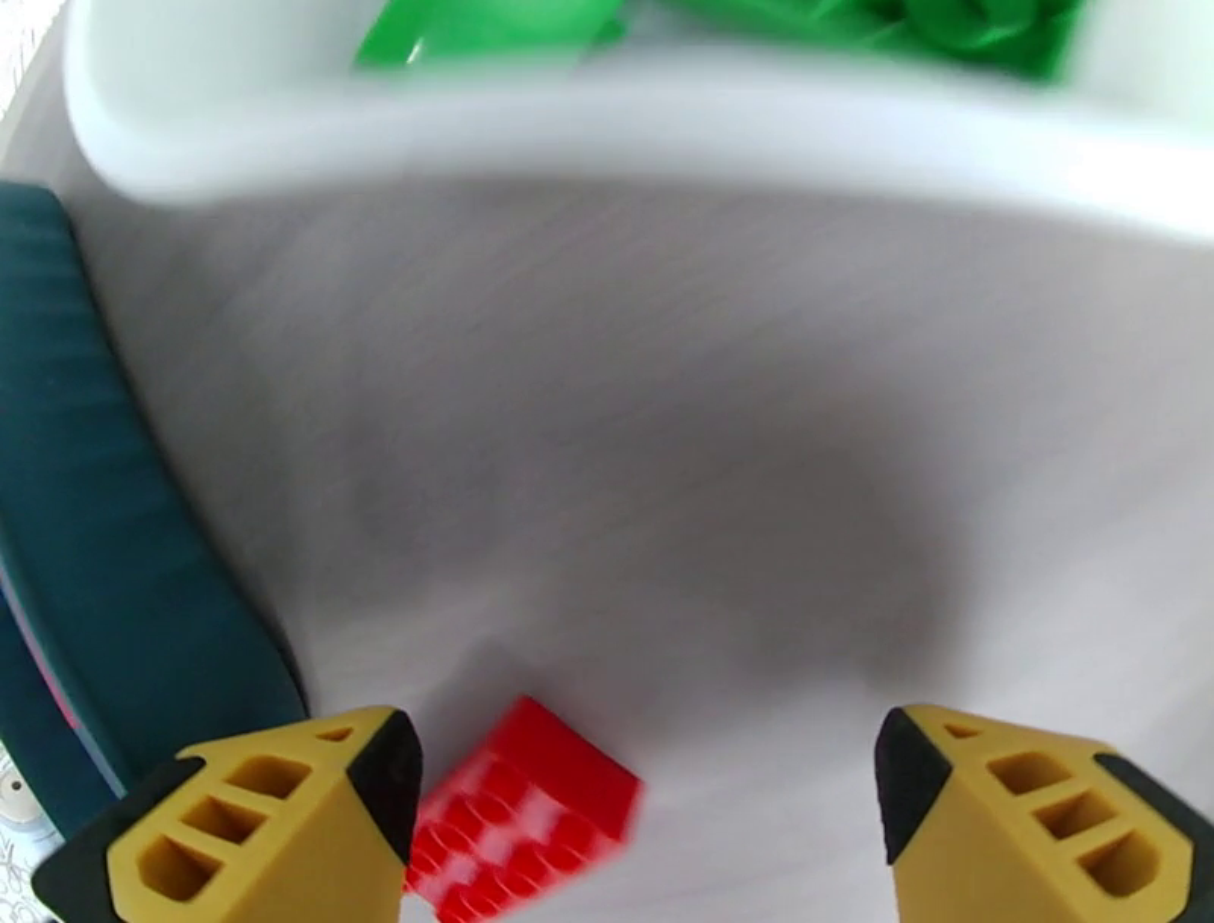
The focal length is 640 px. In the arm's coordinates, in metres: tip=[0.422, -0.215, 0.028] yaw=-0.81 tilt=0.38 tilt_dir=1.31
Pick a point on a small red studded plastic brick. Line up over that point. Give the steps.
Small red studded plastic brick: at (524, 828)
Going straight down, the gripper lands at: (657, 710)
Error right in the image ≈ -0.020 m
Error up in the image ≈ -0.018 m
Image right, in the arm's axes = (cos(yaw), sin(yaw)) = (cos(-0.81), sin(-0.81)) = (0.689, -0.724)
Image up, in the arm's axes = (-sin(yaw), cos(yaw)) = (0.724, 0.689)
Move = error right × image right + error up × image up = -0.020 × (0.689, -0.724) + (-0.018) × (0.724, 0.689) = (-0.027, 0.002) m
New position = tip + move = (0.422, -0.215) + (-0.027, 0.002) = (0.395, -0.213) m
Distance to move = √((-0.027)² + 0.002²) = 0.027 m
Lined up already (within 0.02 m)? 0.027 ≥ 0.02, so no
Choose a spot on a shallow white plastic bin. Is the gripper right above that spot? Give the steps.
Shallow white plastic bin: at (609, 128)
Going straight down, the gripper lands at: (657, 710)
Error right in the image ≈ -0.007 m
Error up in the image ≈ 0.095 m
Image right, in the arm's axes = (cos(yaw), sin(yaw)) = (cos(-0.81), sin(-0.81)) = (0.689, -0.724)
Image up, in the arm's axes = (-sin(yaw), cos(yaw)) = (0.724, 0.689)
Move = error right × image right + error up × image up = -0.007 × (0.689, -0.724) + 0.095 × (0.724, 0.689) = (0.064, 0.071) m
New position = tip + move = (0.422, -0.215) + (0.064, 0.071) = (0.486, -0.144) m
Distance to move = √(0.064² + 0.071²) = 0.096 m
Lined up (within 0.02 m)? 0.096 ≥ 0.02, so no
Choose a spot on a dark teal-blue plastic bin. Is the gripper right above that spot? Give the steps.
Dark teal-blue plastic bin: at (105, 548)
Going straight down, the gripper lands at: (657, 710)
Error right in the image ≈ -0.105 m
Error up in the image ≈ 0.028 m
Image right, in the arm's axes = (cos(yaw), sin(yaw)) = (cos(-0.81), sin(-0.81)) = (0.689, -0.724)
Image up, in the arm's axes = (-sin(yaw), cos(yaw)) = (0.724, 0.689)
Move = error right × image right + error up × image up = -0.105 × (0.689, -0.724) + 0.028 × (0.724, 0.689) = (-0.052, 0.095) m
New position = tip + move = (0.422, -0.215) + (-0.052, 0.095) = (0.370, -0.120) m
Distance to move = √((-0.052)² + 0.095²) = 0.108 m
Lined up (within 0.02 m)? 0.108 ≥ 0.02, so no
